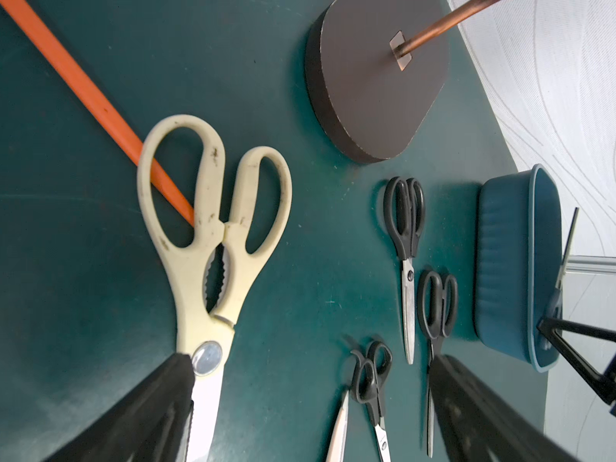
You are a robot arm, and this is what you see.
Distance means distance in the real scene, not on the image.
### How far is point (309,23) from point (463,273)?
They're about 30.5 cm apart.

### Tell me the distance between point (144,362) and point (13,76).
Around 12.1 cm, point to point.

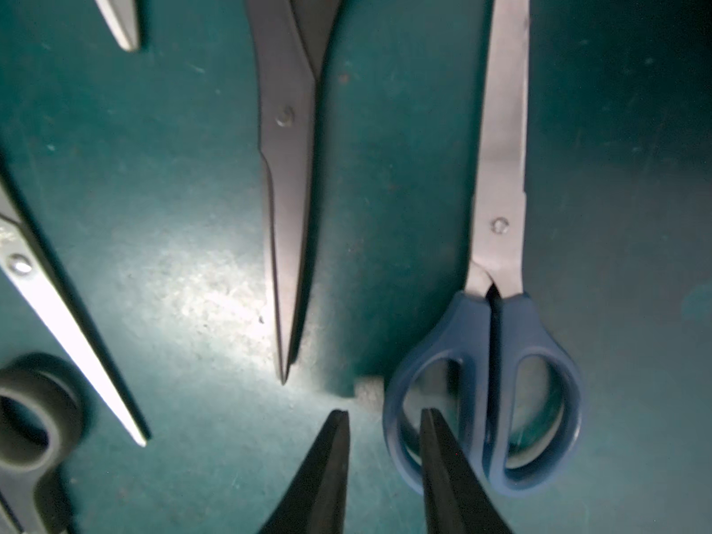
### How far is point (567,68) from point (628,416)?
They're about 11.8 cm apart.

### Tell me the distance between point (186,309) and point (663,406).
Around 17.7 cm, point to point.

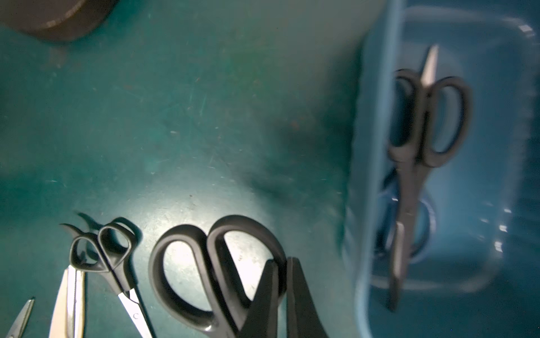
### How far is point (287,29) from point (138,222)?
They're about 20.4 cm apart.

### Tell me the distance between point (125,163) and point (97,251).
Around 7.7 cm, point to point.

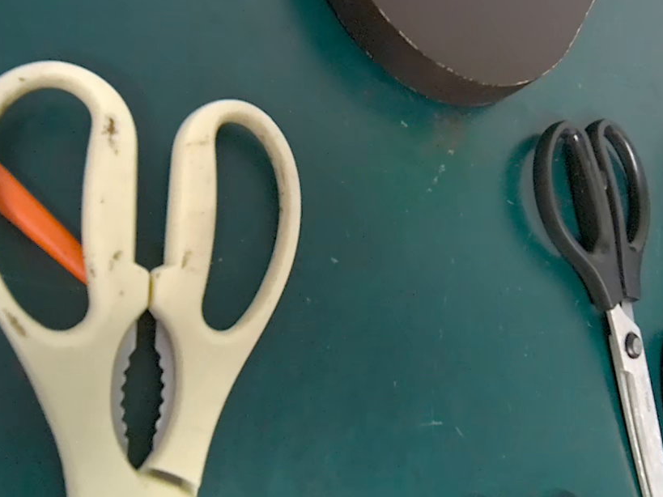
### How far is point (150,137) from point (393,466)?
They're about 11.5 cm apart.

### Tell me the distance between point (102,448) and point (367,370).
Around 7.6 cm, point to point.

